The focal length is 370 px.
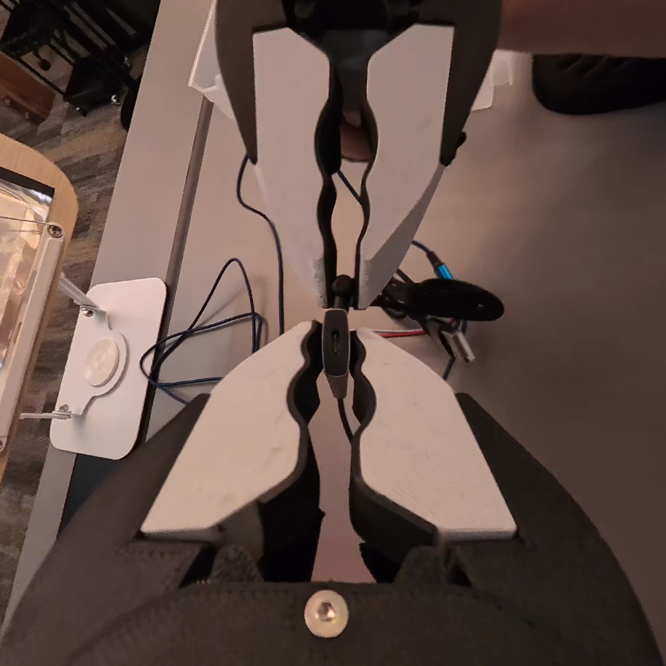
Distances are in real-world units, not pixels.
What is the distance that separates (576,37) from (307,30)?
0.554 feet

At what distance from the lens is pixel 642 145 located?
0.943ft

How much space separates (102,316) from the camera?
0.51 m

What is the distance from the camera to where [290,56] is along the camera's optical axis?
12.9cm

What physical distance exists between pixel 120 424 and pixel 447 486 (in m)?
0.47

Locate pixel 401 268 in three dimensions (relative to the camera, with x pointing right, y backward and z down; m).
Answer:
(0.063, -0.346, -0.057)

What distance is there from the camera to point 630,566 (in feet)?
0.72

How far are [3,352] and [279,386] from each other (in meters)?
0.35

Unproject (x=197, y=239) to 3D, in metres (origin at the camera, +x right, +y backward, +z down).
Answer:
(-0.170, -0.479, -0.114)

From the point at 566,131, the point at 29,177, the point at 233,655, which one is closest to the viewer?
the point at 233,655

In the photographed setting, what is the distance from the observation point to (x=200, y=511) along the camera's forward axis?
0.214 feet

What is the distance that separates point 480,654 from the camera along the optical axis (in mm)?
43

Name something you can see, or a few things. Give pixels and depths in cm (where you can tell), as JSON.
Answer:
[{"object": "plug", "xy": [341, 288], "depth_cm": 13.6}, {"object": "grey table", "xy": [615, 343], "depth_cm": 25.8}, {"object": "small grey hub", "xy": [335, 345], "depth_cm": 11.9}, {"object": "thin blue cable", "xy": [246, 296]}, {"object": "clear bin", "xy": [207, 74]}]

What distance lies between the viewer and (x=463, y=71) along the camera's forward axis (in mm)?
123

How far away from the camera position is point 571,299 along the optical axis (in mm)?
277

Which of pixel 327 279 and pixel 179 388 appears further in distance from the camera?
pixel 179 388

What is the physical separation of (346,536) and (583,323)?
0.25 m

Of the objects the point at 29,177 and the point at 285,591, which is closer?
the point at 285,591
